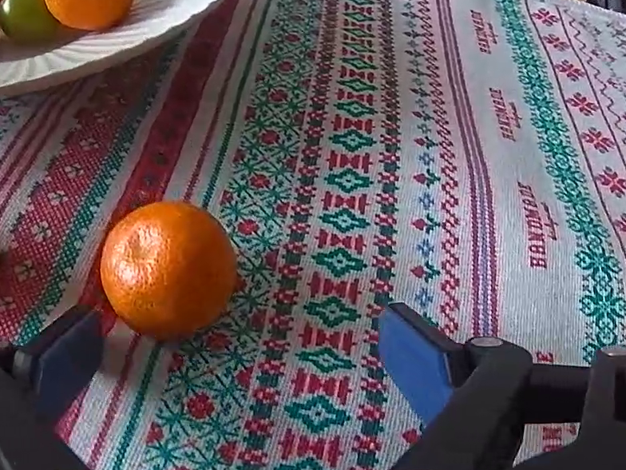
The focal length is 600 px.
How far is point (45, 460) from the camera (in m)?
0.06
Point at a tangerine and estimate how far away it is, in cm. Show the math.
Location: (169, 269)
Endpoints: (133, 210), (203, 329)
Size in pixels = √((203 - 133)² + (329 - 210)²) = 138 px
True size ≈ 3.6 cm
Distance from the camera = focal length · true size / size in pixels = 600 · 3.6 / 138 = 15.7 cm
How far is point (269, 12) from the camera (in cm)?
28.4
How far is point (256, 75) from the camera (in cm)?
24.8
